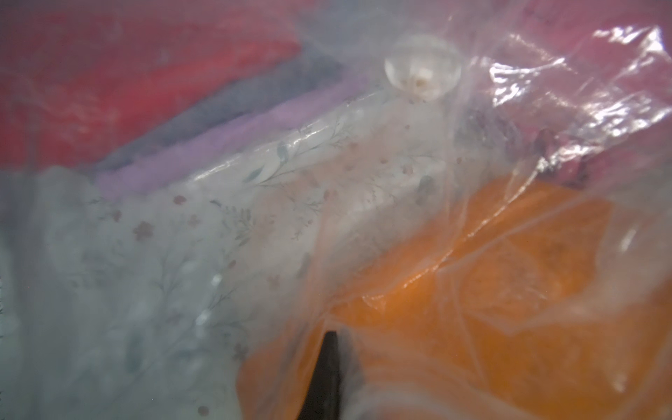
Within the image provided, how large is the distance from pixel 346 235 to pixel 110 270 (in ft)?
0.685

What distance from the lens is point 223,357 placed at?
185 mm

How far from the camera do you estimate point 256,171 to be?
0.231 meters

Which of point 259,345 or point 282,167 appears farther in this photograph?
point 282,167

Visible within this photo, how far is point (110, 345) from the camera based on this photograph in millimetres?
188

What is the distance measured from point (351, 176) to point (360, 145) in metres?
0.034

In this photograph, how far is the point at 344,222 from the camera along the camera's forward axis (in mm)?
215

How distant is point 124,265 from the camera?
0.206 m

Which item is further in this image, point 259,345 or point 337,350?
point 259,345

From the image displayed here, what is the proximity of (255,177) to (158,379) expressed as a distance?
0.170m

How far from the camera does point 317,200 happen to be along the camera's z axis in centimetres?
22.2

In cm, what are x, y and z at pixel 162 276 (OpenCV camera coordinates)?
(-14.9, 5.5, 20.3)

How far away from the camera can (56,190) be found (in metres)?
0.227

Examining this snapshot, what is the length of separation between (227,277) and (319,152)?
13.7 cm

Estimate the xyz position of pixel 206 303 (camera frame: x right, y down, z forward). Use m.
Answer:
(-0.108, 0.074, 0.197)

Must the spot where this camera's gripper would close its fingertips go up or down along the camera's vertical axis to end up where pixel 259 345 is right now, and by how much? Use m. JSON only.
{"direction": "down", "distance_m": 0.052}

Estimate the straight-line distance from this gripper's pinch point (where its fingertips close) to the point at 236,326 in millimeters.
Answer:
131

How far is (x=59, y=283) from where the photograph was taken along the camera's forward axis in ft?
0.663

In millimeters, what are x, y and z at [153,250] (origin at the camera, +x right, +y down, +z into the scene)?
(-163, 35, 210)

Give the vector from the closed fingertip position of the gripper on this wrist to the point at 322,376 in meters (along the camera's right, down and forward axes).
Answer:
(-0.004, -0.004, -0.025)

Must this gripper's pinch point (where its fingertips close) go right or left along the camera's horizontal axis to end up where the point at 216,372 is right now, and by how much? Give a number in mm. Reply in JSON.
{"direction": "left", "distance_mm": 92}

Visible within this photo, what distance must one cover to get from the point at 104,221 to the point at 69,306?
0.228 feet

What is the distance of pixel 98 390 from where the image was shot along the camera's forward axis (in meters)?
0.179

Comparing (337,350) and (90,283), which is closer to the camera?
(337,350)

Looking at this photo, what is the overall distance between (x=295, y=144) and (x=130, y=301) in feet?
0.636
